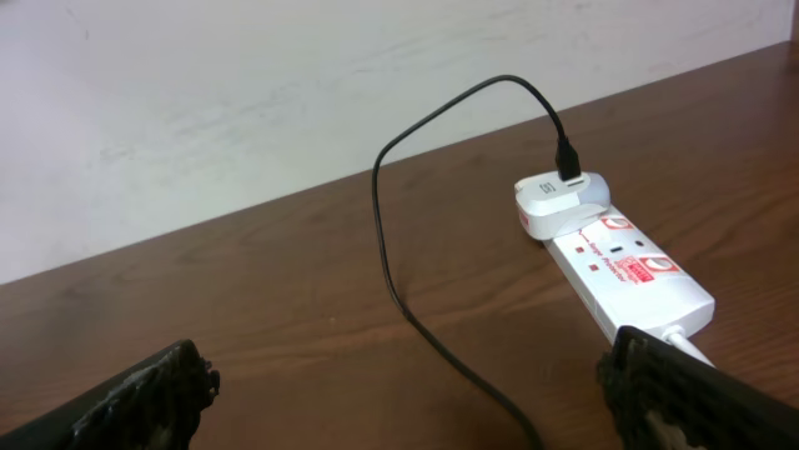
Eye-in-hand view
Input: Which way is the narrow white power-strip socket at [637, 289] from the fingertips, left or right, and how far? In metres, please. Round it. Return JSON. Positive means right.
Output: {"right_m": 0.16}
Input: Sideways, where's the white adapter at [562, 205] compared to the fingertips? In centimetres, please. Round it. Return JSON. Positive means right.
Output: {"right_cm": 13}
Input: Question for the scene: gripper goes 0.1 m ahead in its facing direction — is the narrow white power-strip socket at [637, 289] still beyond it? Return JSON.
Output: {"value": true}
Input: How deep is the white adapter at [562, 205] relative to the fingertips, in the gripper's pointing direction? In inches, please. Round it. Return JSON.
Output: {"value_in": 9}
